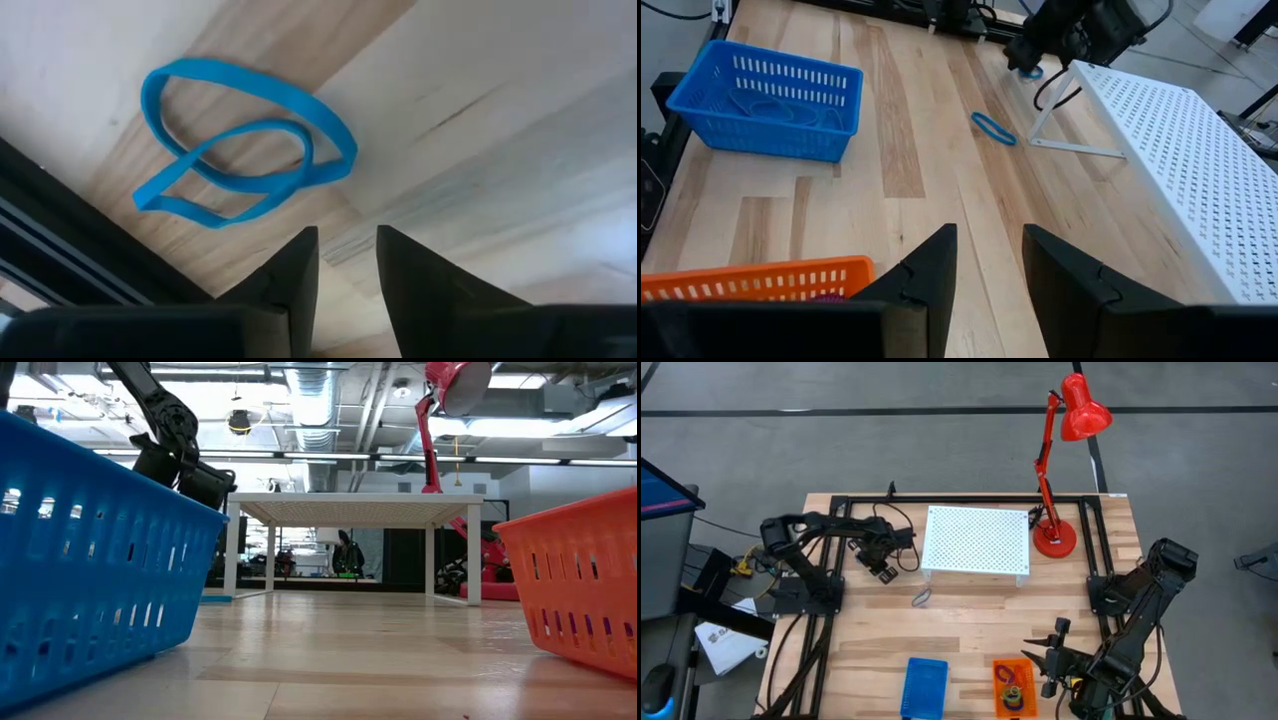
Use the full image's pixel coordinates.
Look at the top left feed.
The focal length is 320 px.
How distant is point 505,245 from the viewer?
0.353 ft

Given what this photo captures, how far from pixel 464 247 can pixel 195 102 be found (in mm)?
104

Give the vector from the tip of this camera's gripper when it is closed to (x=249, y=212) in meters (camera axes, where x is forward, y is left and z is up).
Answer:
(0.008, 0.036, 0.008)

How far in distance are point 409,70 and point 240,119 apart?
0.054 meters

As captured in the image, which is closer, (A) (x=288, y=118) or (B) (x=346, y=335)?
(A) (x=288, y=118)

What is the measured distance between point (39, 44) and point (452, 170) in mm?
140

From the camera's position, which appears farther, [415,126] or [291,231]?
[291,231]

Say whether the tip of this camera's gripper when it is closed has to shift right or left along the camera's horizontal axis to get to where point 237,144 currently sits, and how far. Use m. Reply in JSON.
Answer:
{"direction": "left", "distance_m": 0.039}

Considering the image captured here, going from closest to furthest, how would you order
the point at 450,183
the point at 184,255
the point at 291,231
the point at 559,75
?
1. the point at 559,75
2. the point at 450,183
3. the point at 291,231
4. the point at 184,255

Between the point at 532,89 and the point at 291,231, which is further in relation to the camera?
the point at 291,231

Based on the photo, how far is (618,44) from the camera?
0.071m

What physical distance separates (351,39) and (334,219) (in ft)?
0.204

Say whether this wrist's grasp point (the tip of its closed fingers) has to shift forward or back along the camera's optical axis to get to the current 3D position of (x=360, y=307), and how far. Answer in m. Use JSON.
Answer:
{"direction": "forward", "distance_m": 0.035}

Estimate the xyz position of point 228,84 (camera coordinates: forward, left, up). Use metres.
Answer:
(0.095, 0.027, 0.029)

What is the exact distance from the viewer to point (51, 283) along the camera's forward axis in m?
0.164

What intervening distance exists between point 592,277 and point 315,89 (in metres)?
0.110

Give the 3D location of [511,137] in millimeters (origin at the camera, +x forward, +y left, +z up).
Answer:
(87, -52, 12)

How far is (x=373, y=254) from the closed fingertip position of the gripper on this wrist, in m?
0.020

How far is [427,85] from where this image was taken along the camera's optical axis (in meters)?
0.085

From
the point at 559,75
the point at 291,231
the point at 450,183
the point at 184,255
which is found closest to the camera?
the point at 559,75

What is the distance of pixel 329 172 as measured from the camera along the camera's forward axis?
0.106 m

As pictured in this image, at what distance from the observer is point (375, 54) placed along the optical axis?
8.3 cm

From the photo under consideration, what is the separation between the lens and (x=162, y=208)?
131 millimetres

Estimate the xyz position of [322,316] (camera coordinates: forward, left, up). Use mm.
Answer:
(155, -1, -65)

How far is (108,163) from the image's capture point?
5.12 inches

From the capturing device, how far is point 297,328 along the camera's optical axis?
6.5 cm
